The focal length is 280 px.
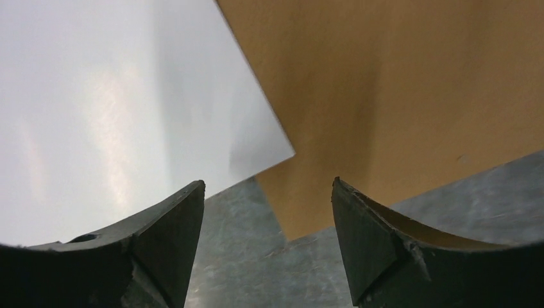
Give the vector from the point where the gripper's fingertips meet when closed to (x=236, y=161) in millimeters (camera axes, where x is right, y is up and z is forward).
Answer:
(-21, 13, 34)

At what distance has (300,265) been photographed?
0.674 feet

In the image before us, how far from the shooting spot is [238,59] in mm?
163

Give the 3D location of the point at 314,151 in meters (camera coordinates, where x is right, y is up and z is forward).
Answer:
(0.028, 0.002, 0.176)

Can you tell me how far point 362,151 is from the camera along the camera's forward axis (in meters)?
0.174

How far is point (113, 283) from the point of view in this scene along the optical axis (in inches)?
2.48

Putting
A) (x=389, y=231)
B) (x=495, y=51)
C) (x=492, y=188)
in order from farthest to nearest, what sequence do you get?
(x=492, y=188), (x=495, y=51), (x=389, y=231)

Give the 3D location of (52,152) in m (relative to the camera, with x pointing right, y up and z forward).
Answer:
(-0.149, 0.002, 0.188)

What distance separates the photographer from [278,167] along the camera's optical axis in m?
0.181

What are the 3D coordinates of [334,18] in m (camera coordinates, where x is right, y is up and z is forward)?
(0.035, 0.075, 0.153)

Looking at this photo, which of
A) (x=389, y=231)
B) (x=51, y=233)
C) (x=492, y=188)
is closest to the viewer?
(x=389, y=231)

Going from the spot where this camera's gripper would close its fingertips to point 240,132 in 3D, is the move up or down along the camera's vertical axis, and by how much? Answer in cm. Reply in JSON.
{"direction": "up", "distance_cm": 3.1}

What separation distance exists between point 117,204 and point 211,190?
2.81 inches

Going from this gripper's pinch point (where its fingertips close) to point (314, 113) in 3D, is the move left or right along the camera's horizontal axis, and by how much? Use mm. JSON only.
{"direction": "right", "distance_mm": 28}

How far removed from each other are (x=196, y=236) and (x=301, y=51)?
11.5 cm

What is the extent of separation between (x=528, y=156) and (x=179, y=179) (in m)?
0.224

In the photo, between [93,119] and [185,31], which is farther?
[93,119]

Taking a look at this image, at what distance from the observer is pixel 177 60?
166mm

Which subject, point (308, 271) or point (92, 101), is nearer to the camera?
point (92, 101)

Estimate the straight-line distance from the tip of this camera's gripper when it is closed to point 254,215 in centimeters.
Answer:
5.4

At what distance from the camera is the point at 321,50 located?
0.158 m

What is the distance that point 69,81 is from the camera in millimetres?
175

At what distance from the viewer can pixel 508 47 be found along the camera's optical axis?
15.2 centimetres

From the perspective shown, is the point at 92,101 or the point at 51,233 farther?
the point at 51,233

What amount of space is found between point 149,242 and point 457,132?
6.95 inches

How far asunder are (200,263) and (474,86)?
21.7 centimetres
